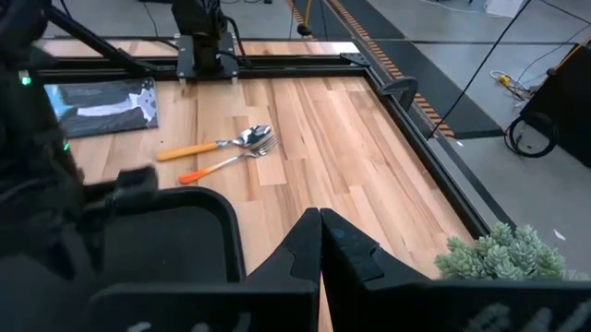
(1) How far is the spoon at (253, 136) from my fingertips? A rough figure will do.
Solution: Approximately 17 inches.
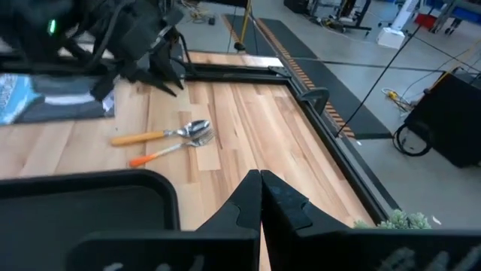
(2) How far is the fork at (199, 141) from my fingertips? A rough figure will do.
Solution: Approximately 16 inches.
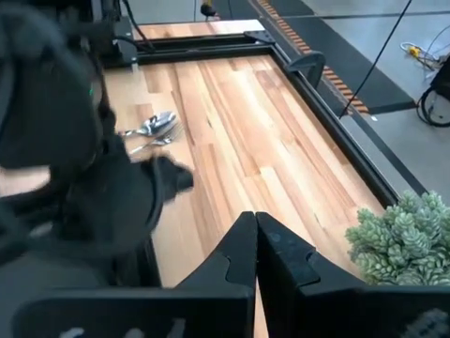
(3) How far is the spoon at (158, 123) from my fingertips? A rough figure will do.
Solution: Approximately 17 inches.
